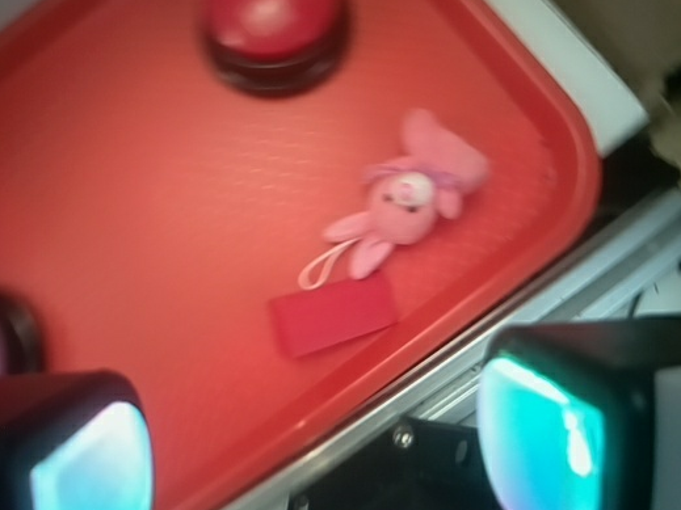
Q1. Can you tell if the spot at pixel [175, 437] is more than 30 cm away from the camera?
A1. No.

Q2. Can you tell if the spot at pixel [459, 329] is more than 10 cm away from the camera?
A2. Yes.

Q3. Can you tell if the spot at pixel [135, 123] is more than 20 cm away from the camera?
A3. Yes.

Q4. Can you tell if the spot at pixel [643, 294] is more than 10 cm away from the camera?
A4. Yes.

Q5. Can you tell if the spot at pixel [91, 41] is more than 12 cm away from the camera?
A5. Yes.

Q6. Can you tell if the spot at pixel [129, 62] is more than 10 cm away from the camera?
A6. Yes.

